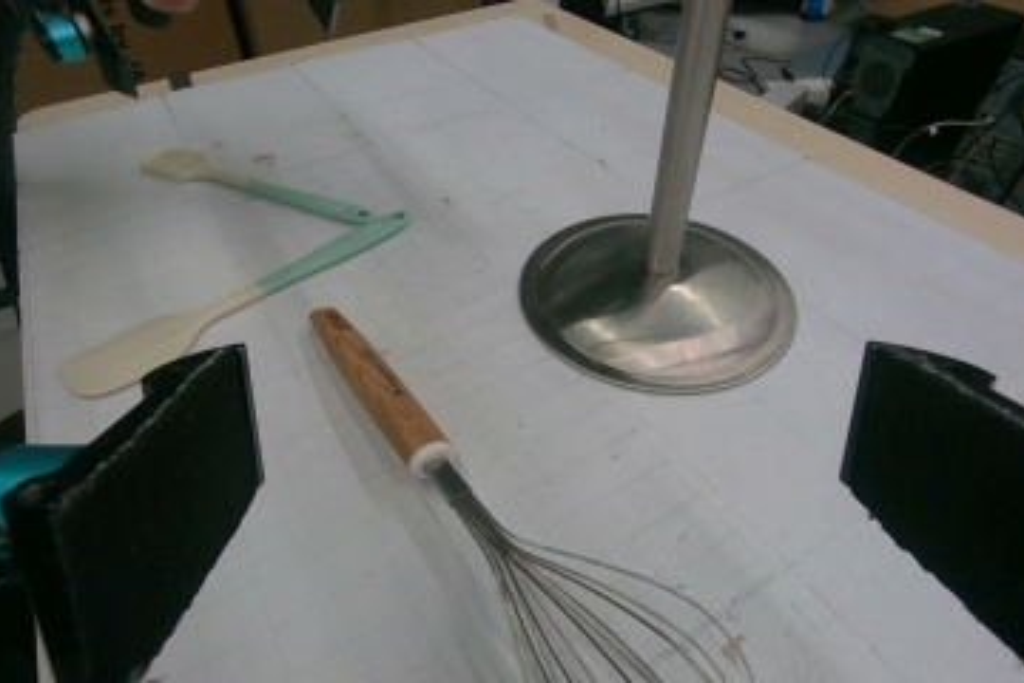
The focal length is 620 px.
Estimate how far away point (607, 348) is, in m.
0.305
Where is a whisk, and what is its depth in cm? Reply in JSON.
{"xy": [590, 630], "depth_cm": 21.4}
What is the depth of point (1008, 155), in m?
1.387
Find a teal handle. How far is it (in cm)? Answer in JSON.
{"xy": [308, 203], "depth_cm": 41.0}
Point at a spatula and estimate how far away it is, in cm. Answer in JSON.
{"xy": [103, 368], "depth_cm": 31.3}
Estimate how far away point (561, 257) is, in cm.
36.1
